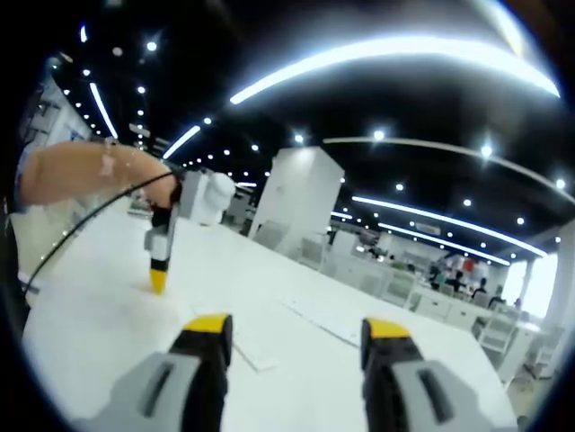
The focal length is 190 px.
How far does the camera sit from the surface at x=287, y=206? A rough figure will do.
293 centimeters, roughly.

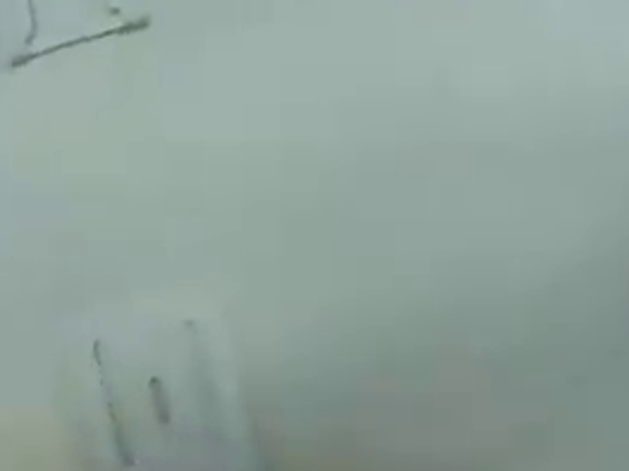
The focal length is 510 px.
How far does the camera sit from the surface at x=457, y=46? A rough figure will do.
18 centimeters, roughly.

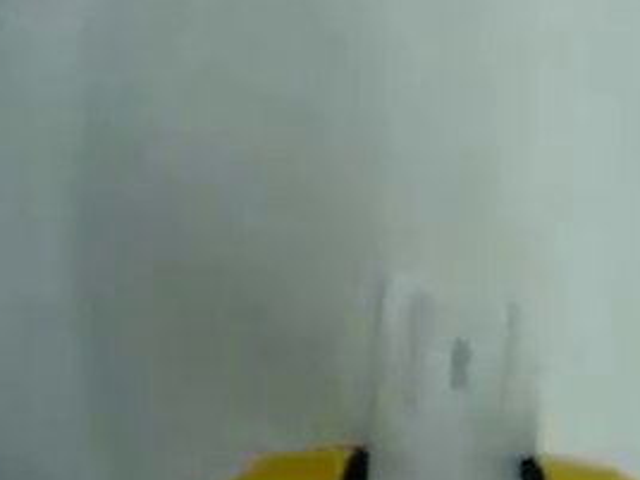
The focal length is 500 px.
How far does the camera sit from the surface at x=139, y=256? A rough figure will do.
15 centimeters, roughly.

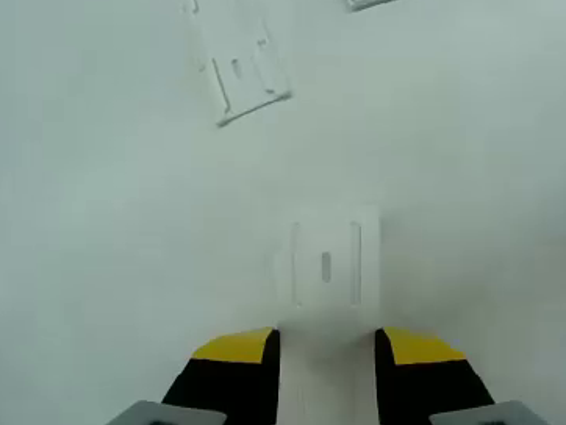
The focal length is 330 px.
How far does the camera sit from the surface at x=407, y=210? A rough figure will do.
14 centimeters, roughly.

